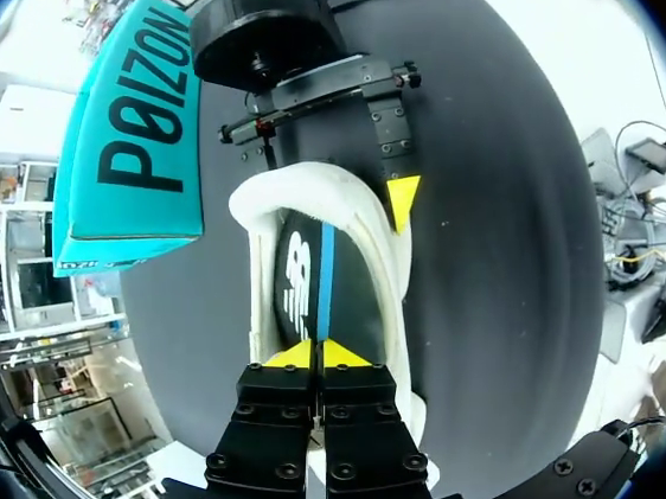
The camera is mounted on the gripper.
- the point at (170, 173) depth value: 22 centimeters
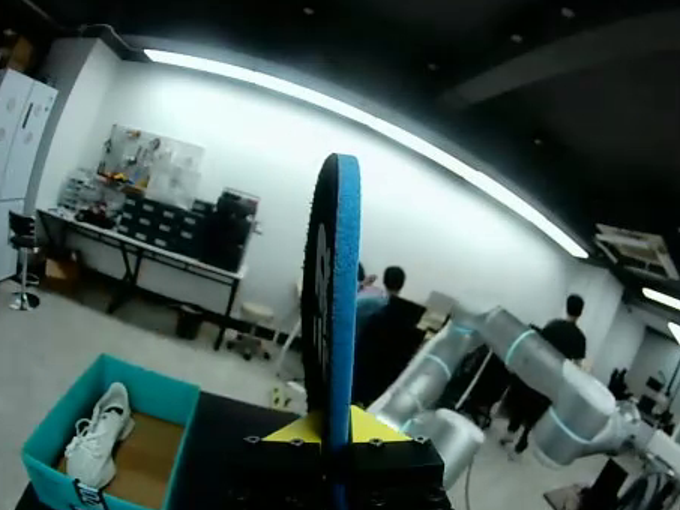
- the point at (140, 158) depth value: 267 centimeters
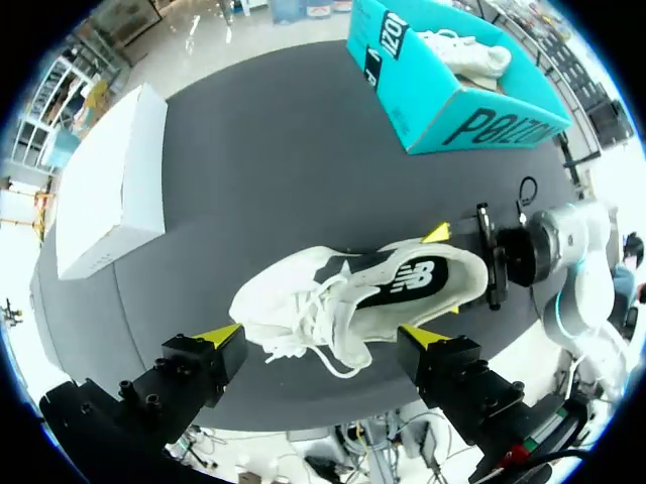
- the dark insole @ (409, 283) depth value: 24 centimeters
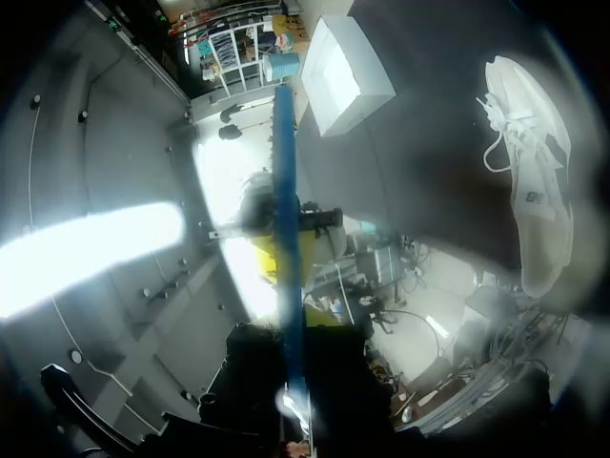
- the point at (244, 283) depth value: 474 centimeters
